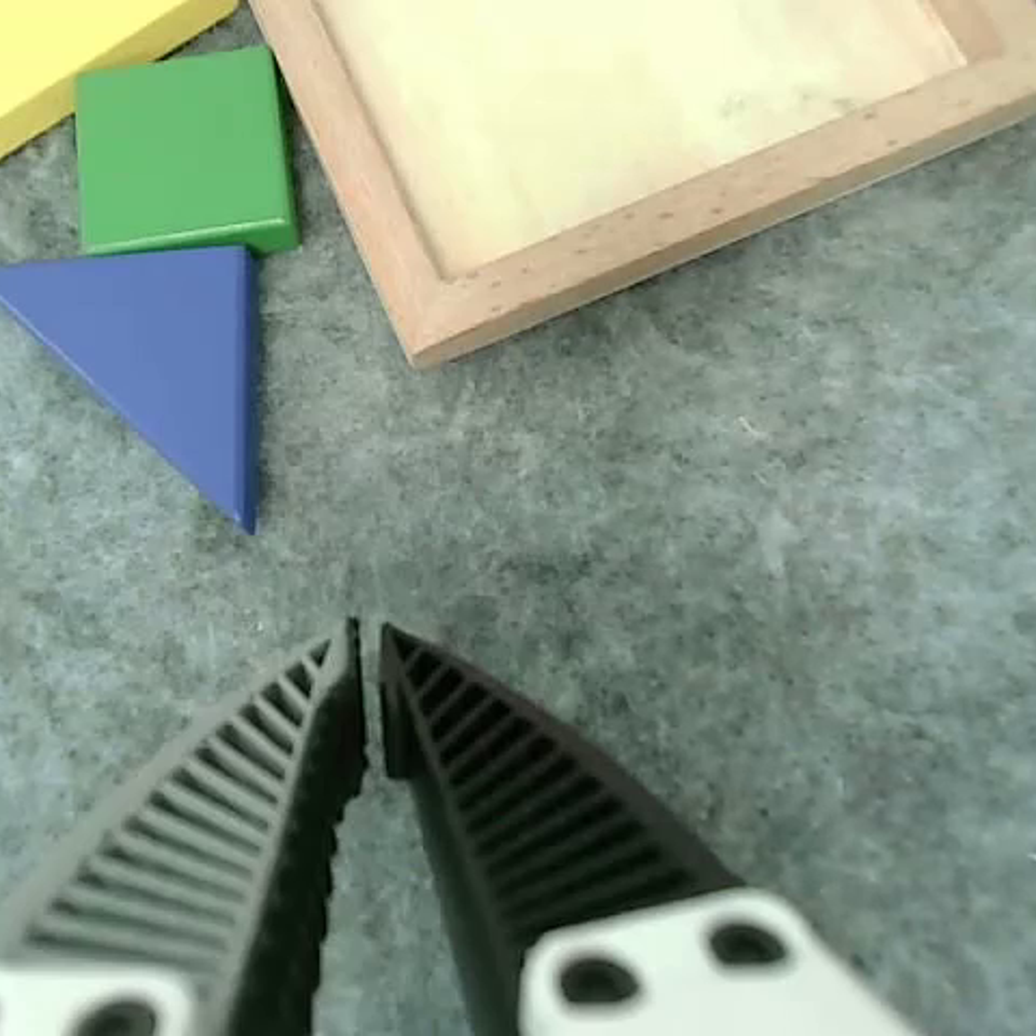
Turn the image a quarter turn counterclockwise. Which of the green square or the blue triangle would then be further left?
the green square
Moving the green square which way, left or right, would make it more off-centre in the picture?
left
